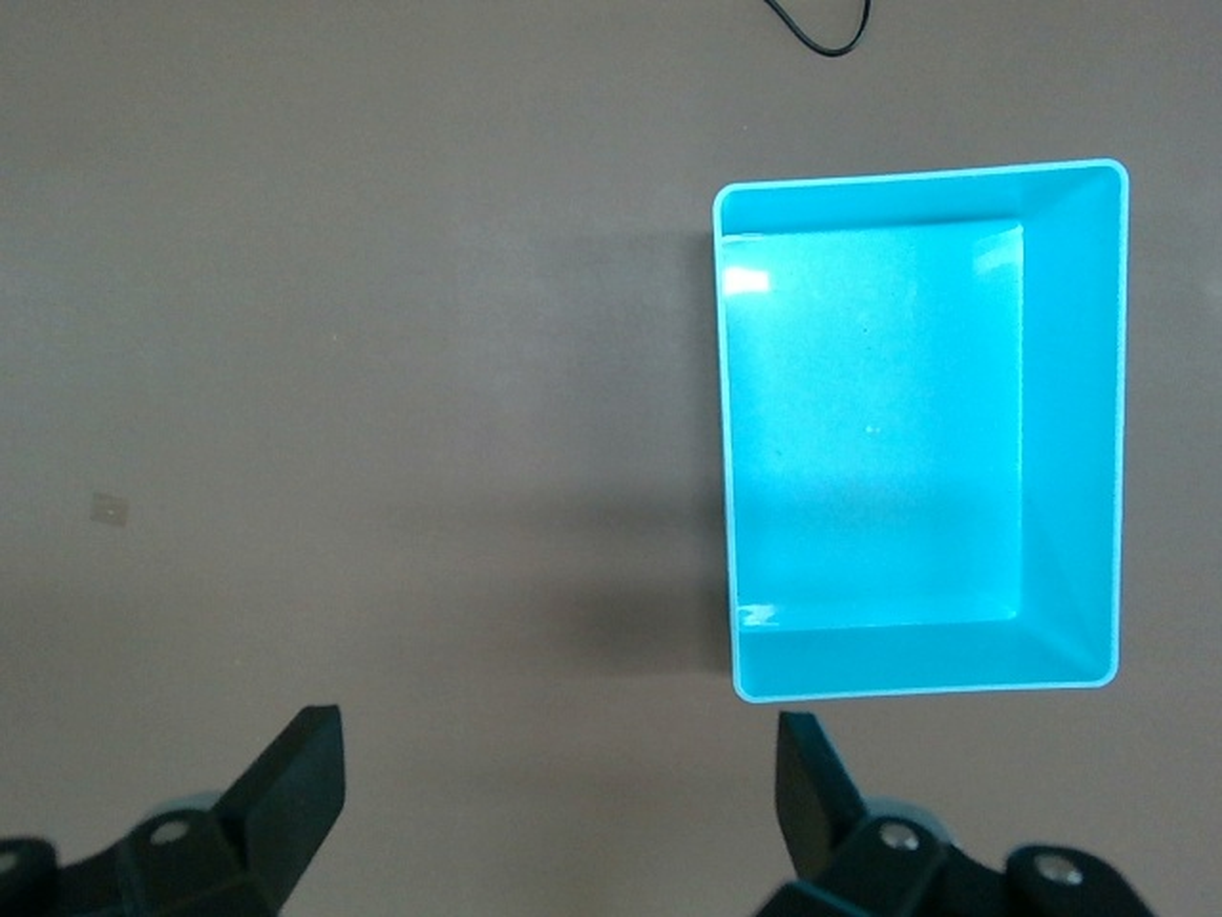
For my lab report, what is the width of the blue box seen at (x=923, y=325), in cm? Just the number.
25
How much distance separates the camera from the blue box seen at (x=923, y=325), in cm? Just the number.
53
